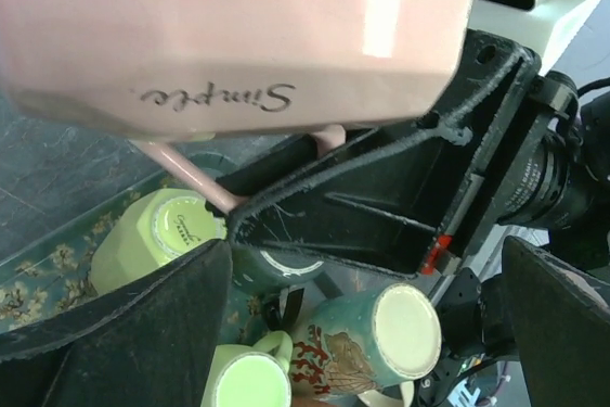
<question>If a pointer landed on the green mug at column 246, row 402 when it was meant for the teal coral-print mug at column 367, row 339, which direction would correct it, right or left?</question>
<answer>right</answer>
<question>If a pointer landed on the teal coral-print mug at column 367, row 339 when it was meant for the green mug at column 246, row 402, which direction would correct it, right or left?</question>
<answer>left</answer>
